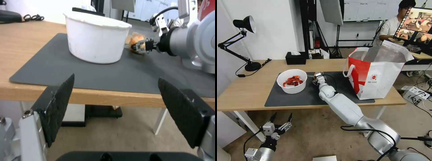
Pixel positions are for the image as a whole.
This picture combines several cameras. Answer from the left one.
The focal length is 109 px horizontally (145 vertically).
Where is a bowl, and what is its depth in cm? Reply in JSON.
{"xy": [96, 42], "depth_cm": 31.2}
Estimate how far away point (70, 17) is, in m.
0.294
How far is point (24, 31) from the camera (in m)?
0.488
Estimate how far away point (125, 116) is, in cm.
136.3
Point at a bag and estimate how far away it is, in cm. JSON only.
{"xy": [136, 38], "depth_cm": 47.4}
